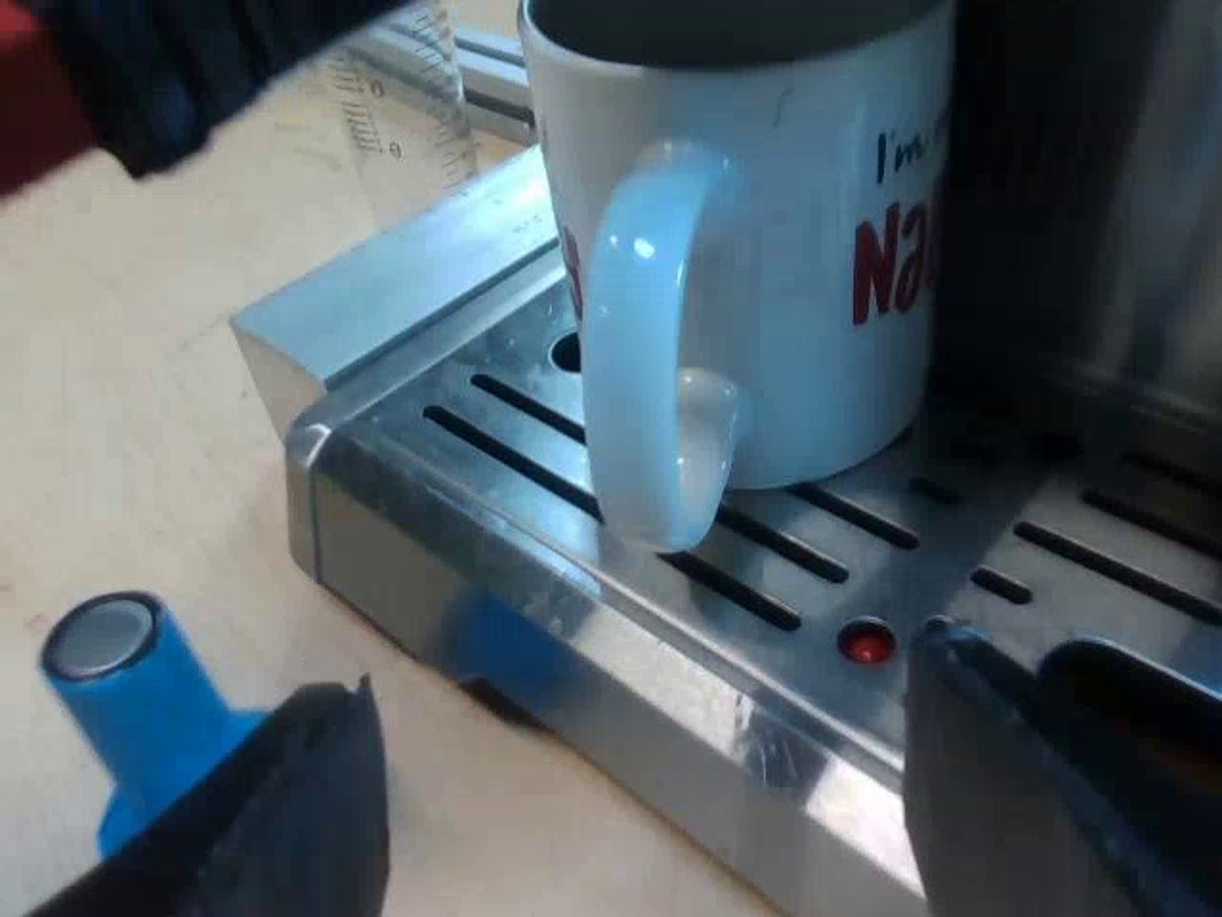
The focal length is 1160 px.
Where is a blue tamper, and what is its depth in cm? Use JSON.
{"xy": [134, 707], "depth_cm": 22.5}
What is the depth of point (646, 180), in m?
0.190
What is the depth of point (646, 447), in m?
0.189
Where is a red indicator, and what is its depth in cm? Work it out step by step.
Location: (867, 644)
Edges: (837, 641), (896, 641)
Apparent size = 896 − 837 = 59 px
Physical size ≈ 1.1 cm
Distance = focal length × physical size ÷ apparent size = 1160 × 1.1 ÷ 59 = 21.6 cm
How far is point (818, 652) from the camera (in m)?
0.218
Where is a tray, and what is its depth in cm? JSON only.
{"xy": [478, 554], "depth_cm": 25.3}
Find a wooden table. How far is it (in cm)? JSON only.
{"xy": [134, 440], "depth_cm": 39.1}
